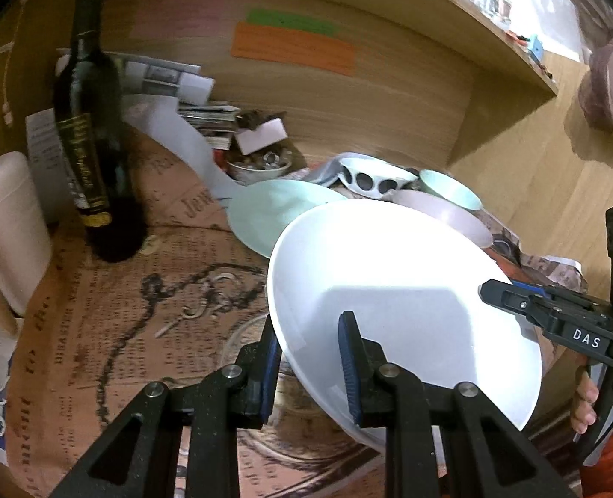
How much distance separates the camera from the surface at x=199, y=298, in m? 0.214 meters
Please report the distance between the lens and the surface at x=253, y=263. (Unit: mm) 264 millimeters
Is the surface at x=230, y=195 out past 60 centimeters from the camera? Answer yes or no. No
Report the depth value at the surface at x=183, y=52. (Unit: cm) 28.7 centimeters
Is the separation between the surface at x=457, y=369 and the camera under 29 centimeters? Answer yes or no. Yes
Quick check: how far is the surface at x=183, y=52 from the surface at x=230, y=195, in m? 0.253 meters
